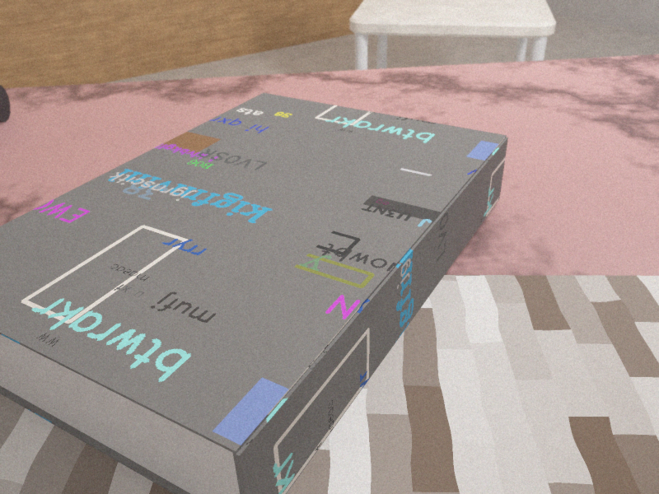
camera depth of the spot at pixel (190, 178): 27.1 centimeters
foreground pick, the spot at pixel (213, 148) vs the spot at pixel (390, 248): the spot at pixel (390, 248)
lens-to-spot at pixel (287, 133) distance: 31.1 centimeters
lens-to-spot at pixel (623, 200) distance: 32.0 centimeters
